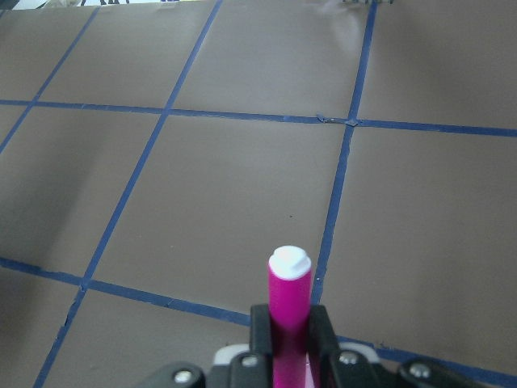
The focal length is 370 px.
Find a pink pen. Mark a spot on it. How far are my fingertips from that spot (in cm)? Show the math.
Where the fingertips would meet: at (288, 332), depth ≈ 16.0 cm
Pink pen: at (289, 262), depth ≈ 14.0 cm
Ahead = object depth - fingertip depth = 14.0 - 16.0 = -2.0 cm
Right of the fingertips ≈ -0.1 cm
Down from the fingertips ≈ -3.3 cm
Total distance = sqrt(ahead^2 + right^2 + down^2) = sqrt((-2.0)^2 + (-0.1)^2 + (-3.3)^2) = 3.9 cm
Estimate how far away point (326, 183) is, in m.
0.406
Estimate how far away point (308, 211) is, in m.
0.393
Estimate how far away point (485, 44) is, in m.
0.457
